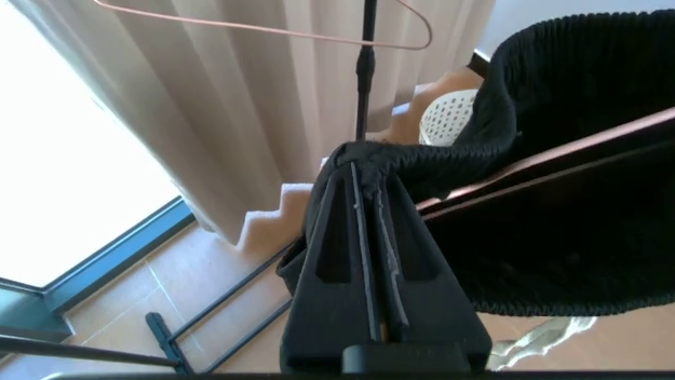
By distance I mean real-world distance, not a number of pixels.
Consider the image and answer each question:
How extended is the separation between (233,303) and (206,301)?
0.098 meters

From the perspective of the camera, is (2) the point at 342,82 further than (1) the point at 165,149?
Yes

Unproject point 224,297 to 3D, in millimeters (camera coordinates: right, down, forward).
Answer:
(-396, 375, 1224)

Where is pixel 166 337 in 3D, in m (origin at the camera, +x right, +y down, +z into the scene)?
(-0.563, 0.487, 1.150)

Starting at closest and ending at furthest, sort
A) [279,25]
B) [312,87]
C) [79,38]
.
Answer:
[79,38] → [279,25] → [312,87]

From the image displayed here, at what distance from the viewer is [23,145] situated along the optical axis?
919 millimetres

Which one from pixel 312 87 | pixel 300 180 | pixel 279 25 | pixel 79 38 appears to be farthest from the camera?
pixel 300 180

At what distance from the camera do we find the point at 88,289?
4.127 feet

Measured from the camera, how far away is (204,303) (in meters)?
1.224

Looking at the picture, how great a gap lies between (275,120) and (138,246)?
75.9 cm

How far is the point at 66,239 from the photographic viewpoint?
1.209 m

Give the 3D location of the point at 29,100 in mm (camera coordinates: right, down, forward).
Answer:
(-754, -219, 853)

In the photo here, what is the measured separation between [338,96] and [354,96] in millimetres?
57

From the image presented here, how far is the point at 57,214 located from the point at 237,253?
0.584 m

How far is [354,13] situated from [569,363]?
1205 millimetres

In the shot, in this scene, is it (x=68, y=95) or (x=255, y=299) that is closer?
(x=68, y=95)

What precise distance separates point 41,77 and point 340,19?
74.1cm

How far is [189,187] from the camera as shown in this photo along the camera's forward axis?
0.922 m

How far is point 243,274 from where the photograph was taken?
4.167 ft

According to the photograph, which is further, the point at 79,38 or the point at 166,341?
the point at 166,341

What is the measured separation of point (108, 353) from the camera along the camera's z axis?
2.864 ft

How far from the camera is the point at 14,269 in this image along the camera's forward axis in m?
1.152

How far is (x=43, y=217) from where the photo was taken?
1102 millimetres
